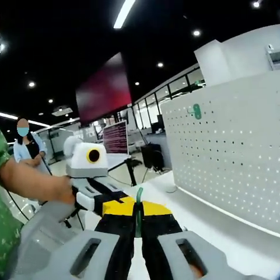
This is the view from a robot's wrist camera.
How distant is the spot at pixel 69,237 from the spot at pixel 196,220, in cm? Answer in a sentence. -> The real-world distance between the spot at pixel 196,220 and the spot at pixel 69,237 is approximately 39.8 centimetres.
Judging from the image, how far is the spot at pixel 220,152 from the spot at pixel 130,168, in cm? Reply in plain English. -> Straight-line distance, the spot at pixel 220,152 to the spot at pixel 130,168: 76.1 centimetres.
What's the distance from my viewpoint to the spot at pixel 69,237, in cm? Answer in a sentence. -> The z-distance from the camera to the spot at pixel 69,237 is 24.2 centimetres.
